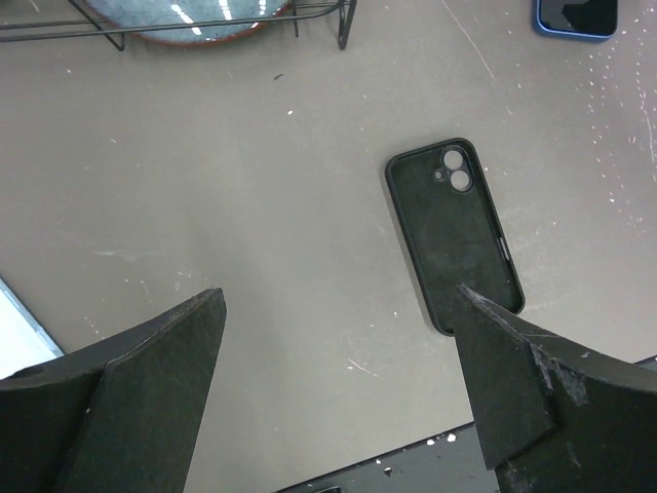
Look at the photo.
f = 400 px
**Question:** Is the gap between the gripper fingertips and the phone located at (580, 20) at most 710 millimeters, measured in a straight line?
Options: Yes | No
**Answer:** Yes

**Question:** If you use the phone as a reference, is the soft-looking black case located at (450, 226) on the left or the right in the photo?
Options: right | left
**Answer:** left

**Question:** In the image, to move the soft-looking black case located at (450, 226) to the phone, is the direction down or up?
Options: down | up
**Answer:** up

**Question:** With a forward move of 200 millimeters, do the fingertips end up beyond where they'd be level with the soft-looking black case located at (450, 226)?
Options: No | Yes
**Answer:** Yes

